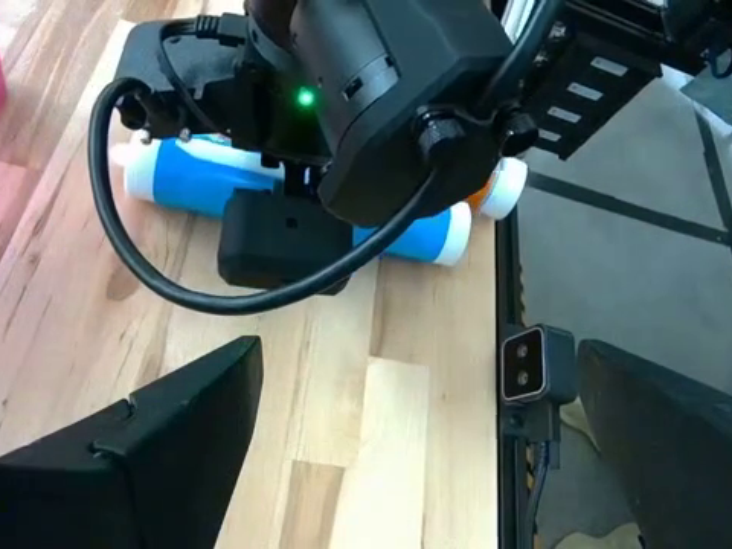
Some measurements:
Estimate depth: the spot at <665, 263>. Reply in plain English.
In this image, the depth of the spot at <665, 263> is roughly 171.9 centimeters.
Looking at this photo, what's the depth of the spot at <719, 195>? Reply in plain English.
In camera coordinates, the spot at <719, 195> has a depth of 198.1 centimeters.
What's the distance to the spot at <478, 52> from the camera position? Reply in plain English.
In this image, the depth of the spot at <478, 52> is roughly 13.5 centimeters.
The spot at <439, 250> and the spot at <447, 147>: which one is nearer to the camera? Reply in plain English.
Comparing the spot at <439, 250> with the spot at <447, 147>, the nearer to the camera is the spot at <447, 147>.
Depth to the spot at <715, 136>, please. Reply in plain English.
The distance between the camera and the spot at <715, 136> comes out to 216.5 centimeters.
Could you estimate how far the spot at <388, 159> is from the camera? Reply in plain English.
The distance between the camera and the spot at <388, 159> comes out to 15.0 centimeters.
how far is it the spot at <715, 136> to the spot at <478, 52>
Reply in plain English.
A straight line from the spot at <715, 136> to the spot at <478, 52> would be 262.1 centimeters long.
